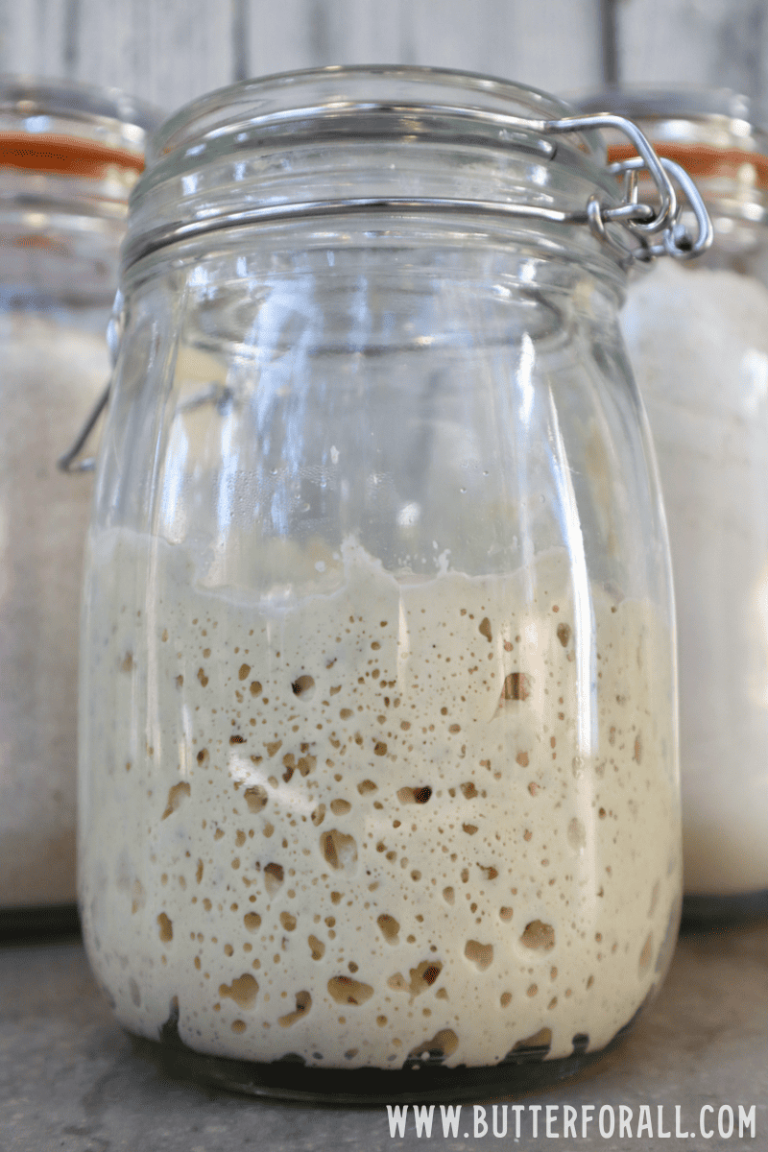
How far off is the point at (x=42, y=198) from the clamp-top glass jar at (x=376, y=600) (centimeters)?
16.2 cm

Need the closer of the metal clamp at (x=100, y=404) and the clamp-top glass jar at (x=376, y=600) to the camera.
the clamp-top glass jar

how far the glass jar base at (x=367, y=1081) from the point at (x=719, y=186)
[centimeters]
22.2 cm

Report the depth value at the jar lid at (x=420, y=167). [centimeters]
28.8 cm

